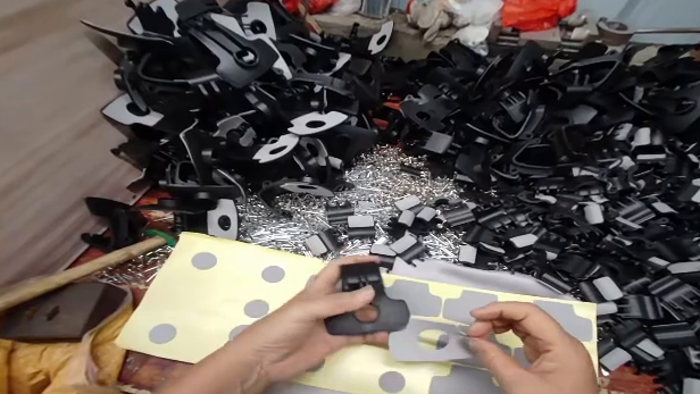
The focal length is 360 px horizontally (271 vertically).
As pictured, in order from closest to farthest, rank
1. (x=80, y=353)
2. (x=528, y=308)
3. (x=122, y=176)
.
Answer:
(x=528, y=308) → (x=80, y=353) → (x=122, y=176)

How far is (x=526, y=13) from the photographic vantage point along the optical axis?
63.6 centimetres

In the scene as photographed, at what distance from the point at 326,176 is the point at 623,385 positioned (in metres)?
0.480

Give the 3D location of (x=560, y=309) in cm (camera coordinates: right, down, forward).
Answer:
(23.4, 16.5, 35.7)

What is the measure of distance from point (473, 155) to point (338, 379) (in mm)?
394

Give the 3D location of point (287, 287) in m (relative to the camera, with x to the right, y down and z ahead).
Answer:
(-0.071, 0.141, 0.405)

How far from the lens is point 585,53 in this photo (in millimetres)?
555

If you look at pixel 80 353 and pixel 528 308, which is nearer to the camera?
pixel 528 308

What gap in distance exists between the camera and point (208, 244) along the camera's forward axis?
425 mm

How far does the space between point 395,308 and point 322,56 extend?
1.640 ft

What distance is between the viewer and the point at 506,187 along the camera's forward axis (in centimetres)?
48.9

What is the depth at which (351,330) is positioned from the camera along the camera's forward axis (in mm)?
315

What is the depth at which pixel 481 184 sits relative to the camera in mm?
489

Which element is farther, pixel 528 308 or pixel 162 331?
pixel 162 331

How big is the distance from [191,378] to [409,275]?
255mm

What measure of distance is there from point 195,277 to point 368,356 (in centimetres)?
22.5

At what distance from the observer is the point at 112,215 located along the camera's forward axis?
0.464 meters

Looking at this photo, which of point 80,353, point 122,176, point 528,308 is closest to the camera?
point 528,308

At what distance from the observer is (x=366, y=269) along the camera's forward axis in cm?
32.4

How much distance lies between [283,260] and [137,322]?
174mm

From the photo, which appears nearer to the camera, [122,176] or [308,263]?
[308,263]

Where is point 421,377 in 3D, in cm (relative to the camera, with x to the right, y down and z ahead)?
(7.2, 24.1, 32.2)

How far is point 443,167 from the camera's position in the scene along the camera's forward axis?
1.821 feet
